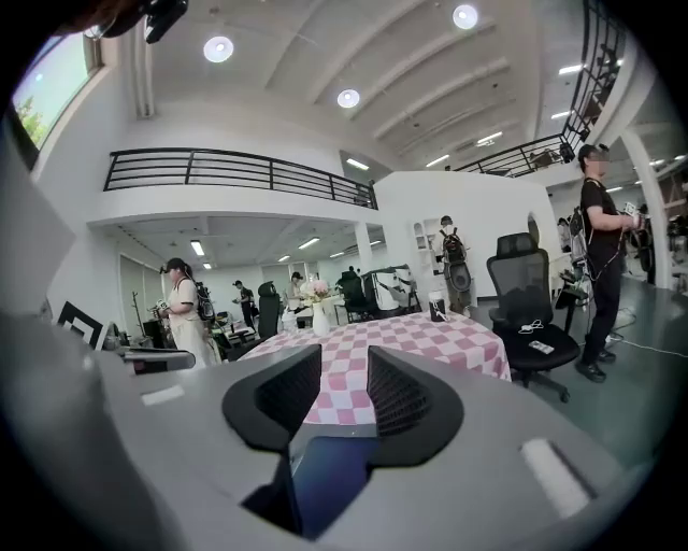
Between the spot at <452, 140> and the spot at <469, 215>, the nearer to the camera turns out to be the spot at <469, 215>.
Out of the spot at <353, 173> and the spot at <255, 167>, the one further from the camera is the spot at <353, 173>.
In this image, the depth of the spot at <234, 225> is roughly 9.8 feet.
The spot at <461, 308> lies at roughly 7.3 feet from the camera.
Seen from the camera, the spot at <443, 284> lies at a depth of 8.9 feet.
